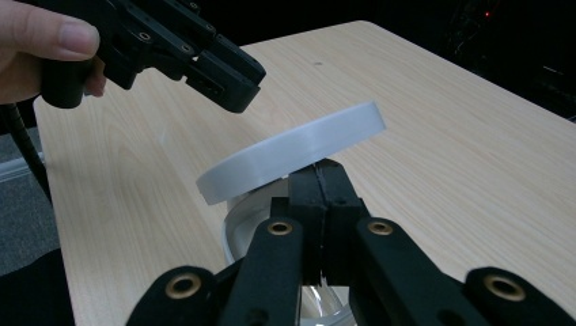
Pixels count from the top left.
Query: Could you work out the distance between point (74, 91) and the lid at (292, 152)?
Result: 190mm.
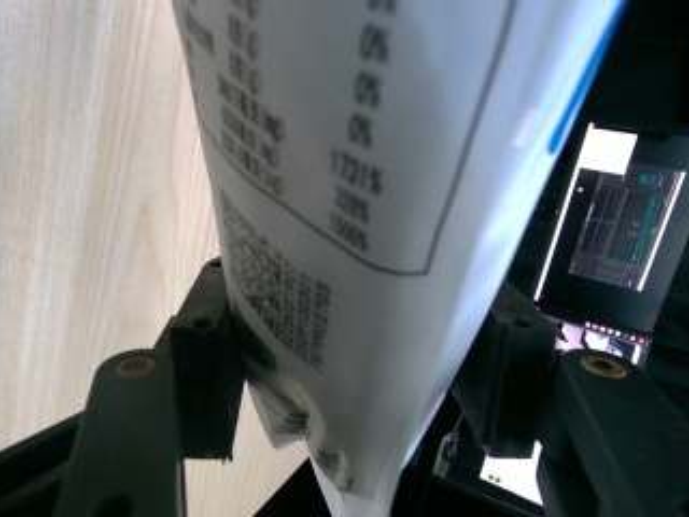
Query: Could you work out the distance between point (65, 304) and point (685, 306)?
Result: 2259mm.
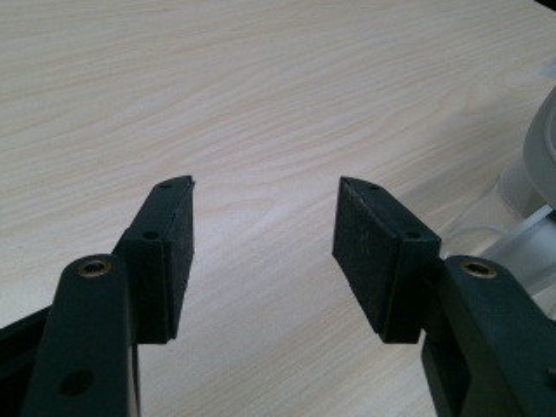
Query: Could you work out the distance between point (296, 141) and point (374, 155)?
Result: 59mm.
